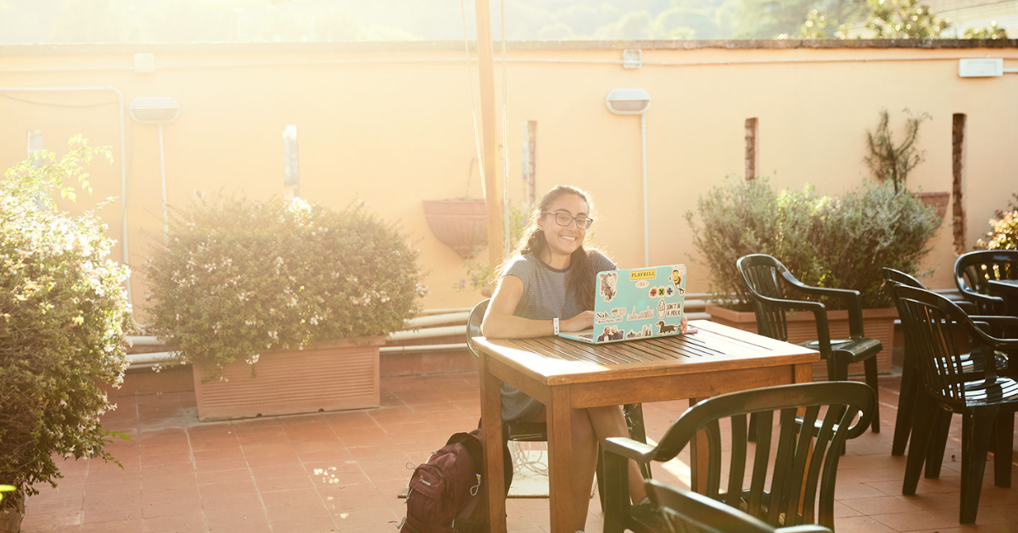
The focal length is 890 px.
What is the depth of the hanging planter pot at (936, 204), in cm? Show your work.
Edge pixels: (918, 196), (950, 196)
True size ≈ 27.3 cm
Size in pixels = 950 - 918 = 32 px
Distance = focal length × true size / size in pixels = 890 × 27.3 / 32 = 759.3 cm
